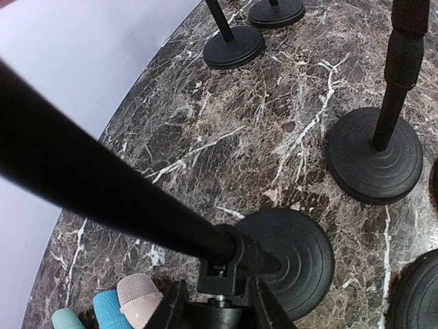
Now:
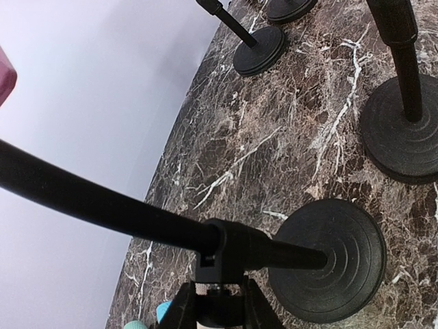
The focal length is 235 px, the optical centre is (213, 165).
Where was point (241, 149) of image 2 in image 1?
[199, 140]
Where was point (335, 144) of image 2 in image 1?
[299, 155]
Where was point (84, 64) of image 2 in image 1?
[49, 14]
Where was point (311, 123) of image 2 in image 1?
[276, 129]
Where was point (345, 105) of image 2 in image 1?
[314, 120]
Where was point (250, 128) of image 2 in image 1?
[211, 121]
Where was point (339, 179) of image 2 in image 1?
[299, 187]
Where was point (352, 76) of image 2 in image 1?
[324, 95]
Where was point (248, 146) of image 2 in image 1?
[206, 138]
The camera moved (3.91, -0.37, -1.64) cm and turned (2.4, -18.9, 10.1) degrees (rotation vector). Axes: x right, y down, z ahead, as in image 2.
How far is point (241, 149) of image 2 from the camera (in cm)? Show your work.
Match in image 1: (199, 140)
Lens distortion: small
Without the rotation = (199, 140) rotated by (-2.4, 18.9, -10.1) degrees = (274, 145)
Disparity in x = 274 - 241 = 33 px
Pixels from centre = 274 - 213 = 61 px
Depth = (focal length * move right - pixels from centre * move ahead) / disparity = (235 * 3.91 - 61 * (-1.64)) / 33 = (918.85 - (-100.04)) / 33 = 1018.89 / 33 = 30.9 cm
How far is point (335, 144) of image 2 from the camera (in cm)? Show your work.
Match in image 1: (299, 155)
Lens distortion: too large to triangulate
Depth ~ 21.9 cm
